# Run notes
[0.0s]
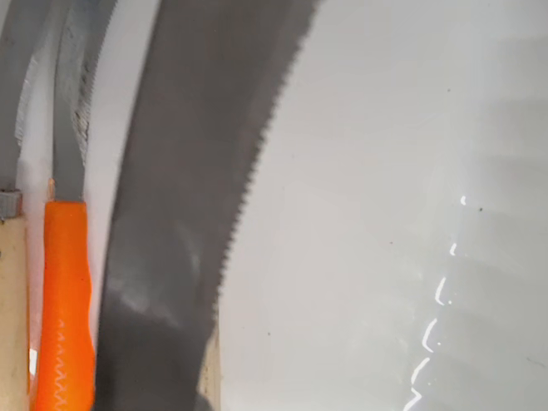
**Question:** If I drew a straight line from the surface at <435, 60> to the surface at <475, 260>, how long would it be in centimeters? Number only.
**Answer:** 8.4

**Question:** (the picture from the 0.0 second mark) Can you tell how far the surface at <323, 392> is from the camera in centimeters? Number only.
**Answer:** 27.7

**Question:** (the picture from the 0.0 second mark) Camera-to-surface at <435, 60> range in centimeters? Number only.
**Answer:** 26.0

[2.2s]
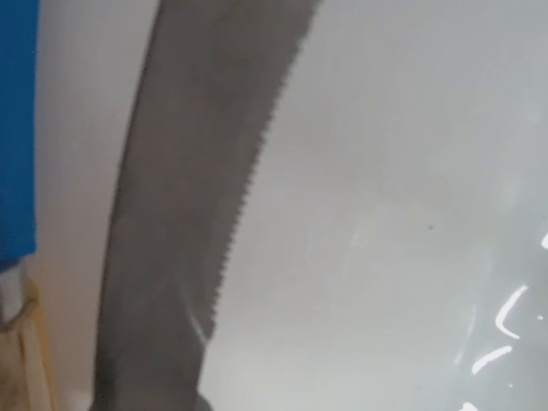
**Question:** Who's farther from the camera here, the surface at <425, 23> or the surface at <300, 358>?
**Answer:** surface at <300, 358>

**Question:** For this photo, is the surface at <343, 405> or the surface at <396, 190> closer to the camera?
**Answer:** surface at <396, 190>

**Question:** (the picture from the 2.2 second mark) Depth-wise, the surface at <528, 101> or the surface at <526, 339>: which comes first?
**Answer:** surface at <528, 101>

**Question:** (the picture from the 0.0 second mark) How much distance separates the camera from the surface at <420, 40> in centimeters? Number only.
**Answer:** 25.4

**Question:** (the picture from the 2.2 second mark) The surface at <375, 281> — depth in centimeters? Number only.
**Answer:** 13.4

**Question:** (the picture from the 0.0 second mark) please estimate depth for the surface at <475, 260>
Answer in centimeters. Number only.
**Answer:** 28.1

